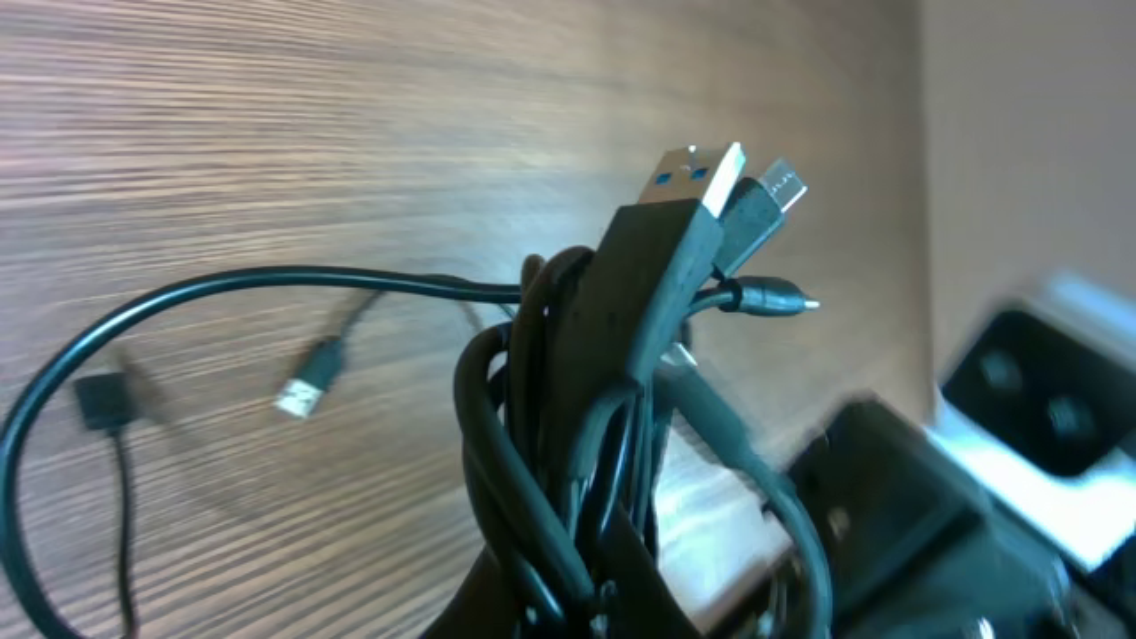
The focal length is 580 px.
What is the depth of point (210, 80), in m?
0.211
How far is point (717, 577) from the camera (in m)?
0.442
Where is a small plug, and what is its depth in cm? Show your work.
Location: (322, 366)
Opposite edges: (289, 412), (340, 339)
Size in pixels = √((340 - 289)² + (412 - 339)²) = 89 px
Actual size ≈ 3.5 cm
Depth = focal length · actual size / size in pixels = 580 · 3.5 / 89 = 22.8 cm
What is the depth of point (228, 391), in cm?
21.8
